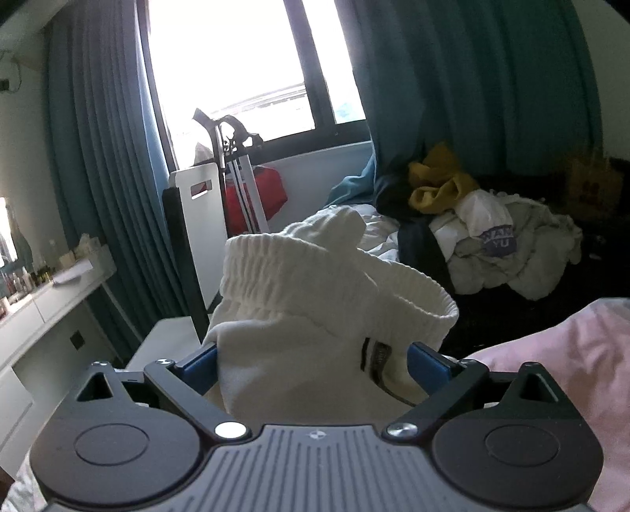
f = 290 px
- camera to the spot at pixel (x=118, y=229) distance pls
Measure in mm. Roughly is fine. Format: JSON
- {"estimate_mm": 1305}
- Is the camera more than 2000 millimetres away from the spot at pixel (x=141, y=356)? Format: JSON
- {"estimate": false}
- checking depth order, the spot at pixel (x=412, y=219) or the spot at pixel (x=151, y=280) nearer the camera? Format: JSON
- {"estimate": "spot at pixel (x=412, y=219)"}
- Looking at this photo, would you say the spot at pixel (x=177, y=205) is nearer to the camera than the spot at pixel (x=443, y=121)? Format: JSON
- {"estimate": true}
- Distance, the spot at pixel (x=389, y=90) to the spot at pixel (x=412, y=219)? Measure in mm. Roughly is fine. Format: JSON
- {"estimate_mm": 552}
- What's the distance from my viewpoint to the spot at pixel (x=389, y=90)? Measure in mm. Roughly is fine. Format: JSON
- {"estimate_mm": 942}
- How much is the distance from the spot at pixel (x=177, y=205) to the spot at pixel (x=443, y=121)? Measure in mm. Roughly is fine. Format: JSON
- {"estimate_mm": 1049}
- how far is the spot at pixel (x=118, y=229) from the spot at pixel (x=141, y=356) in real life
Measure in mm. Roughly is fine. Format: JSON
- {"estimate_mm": 805}
